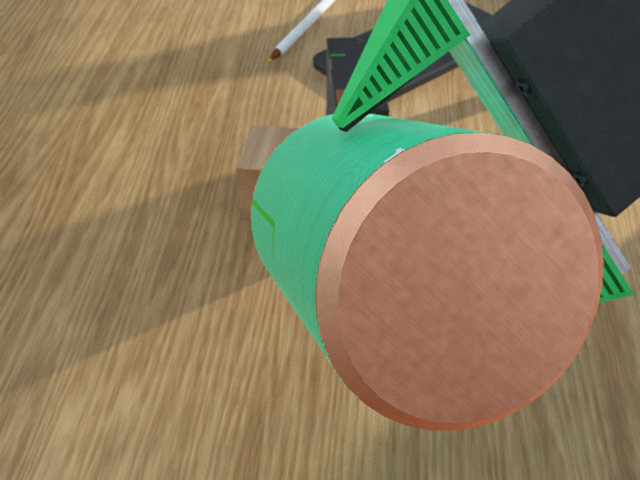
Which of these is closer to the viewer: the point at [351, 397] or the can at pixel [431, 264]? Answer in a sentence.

The can at pixel [431, 264] is closest.

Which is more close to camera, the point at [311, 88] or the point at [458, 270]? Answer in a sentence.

The point at [458, 270] sits closer.

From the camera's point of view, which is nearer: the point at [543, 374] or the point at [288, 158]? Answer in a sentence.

The point at [543, 374] is in front.

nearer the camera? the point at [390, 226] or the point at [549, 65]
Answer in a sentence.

The point at [390, 226] is the nearer one.

